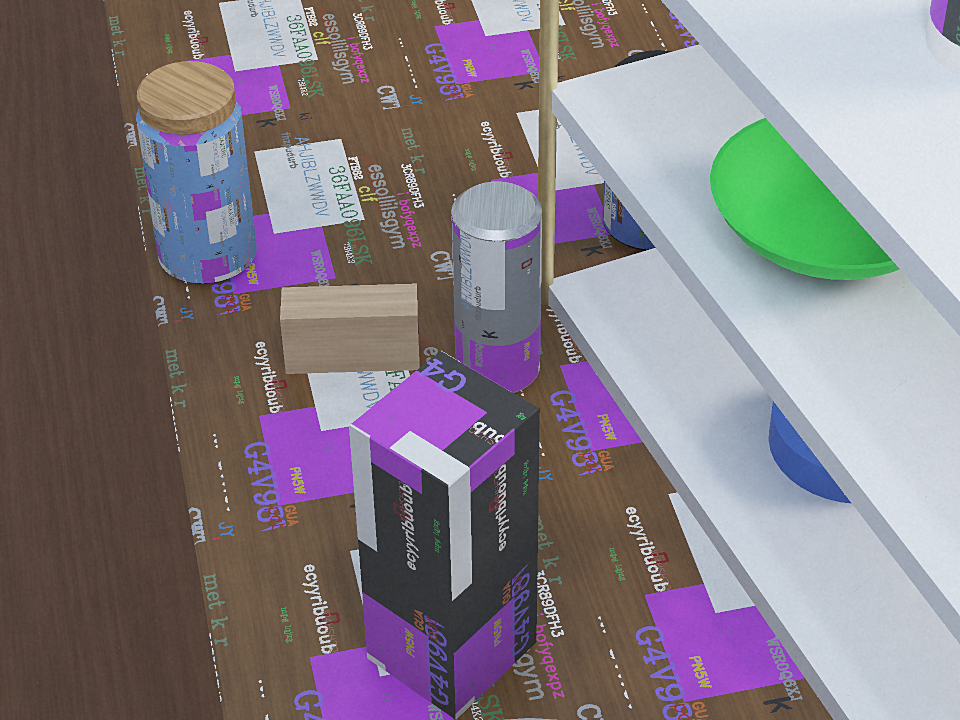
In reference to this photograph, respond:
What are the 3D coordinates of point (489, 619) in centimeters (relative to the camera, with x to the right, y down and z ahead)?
(0.5, 13.5, 106.2)

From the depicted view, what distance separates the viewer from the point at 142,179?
1.421 metres

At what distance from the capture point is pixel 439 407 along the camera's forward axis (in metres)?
0.996

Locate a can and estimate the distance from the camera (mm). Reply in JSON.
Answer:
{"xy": [498, 282], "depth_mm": 1193}

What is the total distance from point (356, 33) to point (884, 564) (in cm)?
63.1

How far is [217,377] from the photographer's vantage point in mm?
1278

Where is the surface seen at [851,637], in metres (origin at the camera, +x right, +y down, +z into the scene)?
(0.202, 0.151, 1.104)

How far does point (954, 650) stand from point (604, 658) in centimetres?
18.9

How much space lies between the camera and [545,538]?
1.179m

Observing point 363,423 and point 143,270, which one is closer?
point 363,423

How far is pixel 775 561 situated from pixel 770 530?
0.023 metres

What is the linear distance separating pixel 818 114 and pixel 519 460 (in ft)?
0.735

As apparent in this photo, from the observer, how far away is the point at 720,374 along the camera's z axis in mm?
1252

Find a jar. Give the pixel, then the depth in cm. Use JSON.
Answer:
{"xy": [196, 172], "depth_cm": 126.9}

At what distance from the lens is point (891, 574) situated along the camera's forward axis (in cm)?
113.6

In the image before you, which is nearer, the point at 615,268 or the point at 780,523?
the point at 780,523

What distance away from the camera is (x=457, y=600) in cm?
102.1

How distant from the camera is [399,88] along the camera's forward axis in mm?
1495

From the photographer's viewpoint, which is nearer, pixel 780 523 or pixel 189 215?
pixel 780 523
